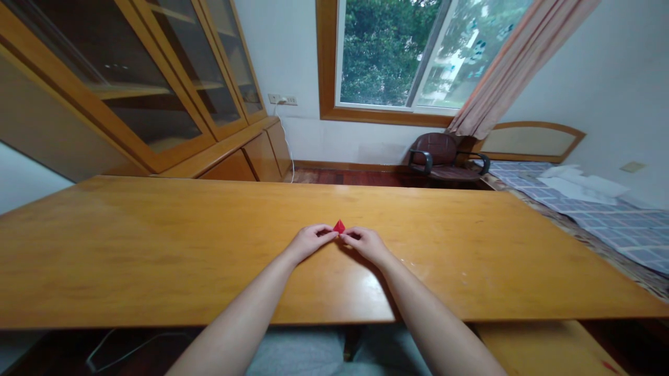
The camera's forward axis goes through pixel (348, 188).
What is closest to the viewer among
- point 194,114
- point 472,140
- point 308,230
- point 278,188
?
point 308,230

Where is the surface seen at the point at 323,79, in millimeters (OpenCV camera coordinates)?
(-202, -1177, 1331)

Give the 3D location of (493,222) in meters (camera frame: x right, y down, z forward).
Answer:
(0.483, 0.154, 0.543)

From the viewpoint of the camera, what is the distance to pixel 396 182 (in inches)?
75.57

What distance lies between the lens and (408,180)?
77.02 inches

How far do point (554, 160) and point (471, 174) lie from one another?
1214mm

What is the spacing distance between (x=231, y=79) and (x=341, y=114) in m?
0.845

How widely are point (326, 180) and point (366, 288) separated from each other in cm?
160.2

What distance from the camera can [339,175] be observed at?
1915 millimetres

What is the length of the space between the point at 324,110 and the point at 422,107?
3.056 ft

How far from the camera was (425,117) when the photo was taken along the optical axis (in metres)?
1.572

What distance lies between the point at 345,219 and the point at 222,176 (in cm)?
74.4

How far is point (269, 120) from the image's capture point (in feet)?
4.656

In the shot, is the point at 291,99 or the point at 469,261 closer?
the point at 469,261

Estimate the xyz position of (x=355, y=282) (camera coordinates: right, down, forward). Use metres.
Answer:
(0.016, 0.276, 0.359)

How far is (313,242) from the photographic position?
0.366 m

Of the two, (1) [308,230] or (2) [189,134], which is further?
(2) [189,134]

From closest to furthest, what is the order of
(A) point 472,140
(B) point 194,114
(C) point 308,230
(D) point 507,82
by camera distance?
(C) point 308,230 → (B) point 194,114 → (D) point 507,82 → (A) point 472,140

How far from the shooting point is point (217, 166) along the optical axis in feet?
2.616

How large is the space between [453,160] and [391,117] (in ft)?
2.809

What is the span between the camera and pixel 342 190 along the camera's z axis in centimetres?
63.7

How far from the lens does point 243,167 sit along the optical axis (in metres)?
1.011

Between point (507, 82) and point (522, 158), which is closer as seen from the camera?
point (507, 82)
